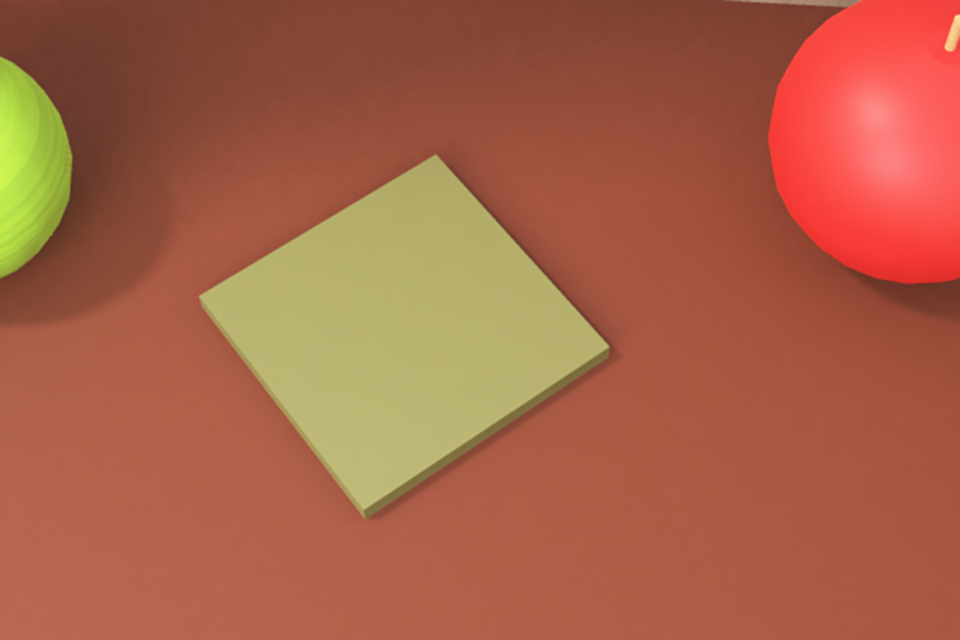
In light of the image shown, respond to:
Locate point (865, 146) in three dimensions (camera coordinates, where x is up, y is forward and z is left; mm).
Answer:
(42, 406, -93)

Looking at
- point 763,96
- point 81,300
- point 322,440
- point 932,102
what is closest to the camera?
point 932,102

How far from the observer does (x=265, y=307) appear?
17.60 inches

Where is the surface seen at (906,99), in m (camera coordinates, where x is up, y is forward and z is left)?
(0.052, 0.402, -0.101)

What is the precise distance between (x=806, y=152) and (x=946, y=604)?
115 mm

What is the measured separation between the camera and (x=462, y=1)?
20.01 inches

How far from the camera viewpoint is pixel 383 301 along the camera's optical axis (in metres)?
0.448

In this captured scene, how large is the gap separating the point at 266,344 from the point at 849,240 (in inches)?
5.96

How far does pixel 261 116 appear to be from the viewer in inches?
19.17

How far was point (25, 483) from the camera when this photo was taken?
1.404ft

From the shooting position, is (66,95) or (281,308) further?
(66,95)

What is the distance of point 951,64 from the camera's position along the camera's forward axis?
0.404 metres

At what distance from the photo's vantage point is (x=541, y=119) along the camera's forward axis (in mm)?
485

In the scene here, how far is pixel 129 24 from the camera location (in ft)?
1.658

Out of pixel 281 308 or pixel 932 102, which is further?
pixel 281 308

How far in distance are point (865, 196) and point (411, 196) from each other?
125mm

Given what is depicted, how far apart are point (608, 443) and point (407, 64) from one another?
136 millimetres
